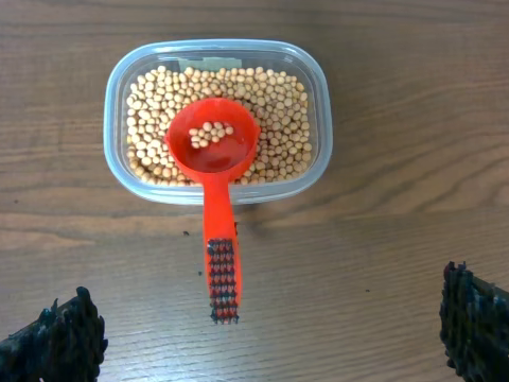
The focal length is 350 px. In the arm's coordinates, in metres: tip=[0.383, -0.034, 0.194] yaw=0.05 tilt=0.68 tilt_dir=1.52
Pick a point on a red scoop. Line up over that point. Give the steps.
Red scoop: pixel (215, 163)
Where the gripper would land: (242, 293)
Offset right in the image ≈ -0.020 m
Offset up in the image ≈ 0.091 m
Image right, in the arm's axes = (cos(yaw), sin(yaw)) = (cos(0.05), sin(0.05)) = (0.999, 0.050)
Image up, in the arm's axes = (-sin(yaw), cos(yaw)) = (-0.050, 0.999)
Move = offset right × image right + offset up × image up = -0.020 × (0.999, 0.050) + 0.091 × (-0.050, 0.999) = (-0.025, 0.090) m
Goal = tip + move = (0.383, -0.034) + (-0.025, 0.090) = (0.358, 0.056) m
Distance to move = √((-0.025)² + 0.090²) = 0.093 m
Lined up to begin with (within 0.02 m)? 0.093 ≥ 0.02, so no
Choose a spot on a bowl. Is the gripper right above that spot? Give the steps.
Bowl: pixel (206, 54)
Where the gripper would land: (242, 293)
Offset right in the image ≈ -0.030 m
Offset up in the image ≈ 0.171 m
Image right, in the arm's axes = (cos(yaw), sin(yaw)) = (cos(0.05), sin(0.05)) = (0.999, 0.050)
Image up, in the arm's axes = (-sin(yaw), cos(yaw)) = (-0.050, 0.999)
Move = offset right × image right + offset up × image up = -0.030 × (0.999, 0.050) + 0.171 × (-0.050, 0.999) = (-0.039, 0.169) m
Goal = tip + move = (0.383, -0.034) + (-0.039, 0.169) = (0.344, 0.135) m
Distance to move = √((-0.039)² + 0.169²) = 0.173 m
Lined up (within 0.02 m)? 0.173 ≥ 0.02, so no
